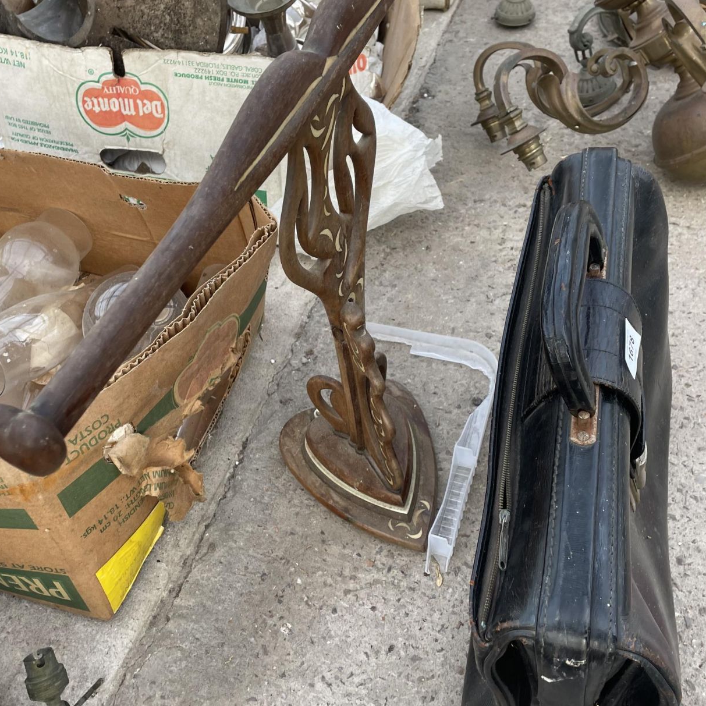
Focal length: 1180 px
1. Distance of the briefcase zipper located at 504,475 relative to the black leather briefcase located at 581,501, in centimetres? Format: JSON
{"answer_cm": 9}
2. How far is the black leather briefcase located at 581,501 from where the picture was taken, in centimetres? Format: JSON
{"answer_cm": 79}
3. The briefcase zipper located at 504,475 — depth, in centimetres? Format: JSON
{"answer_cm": 87}
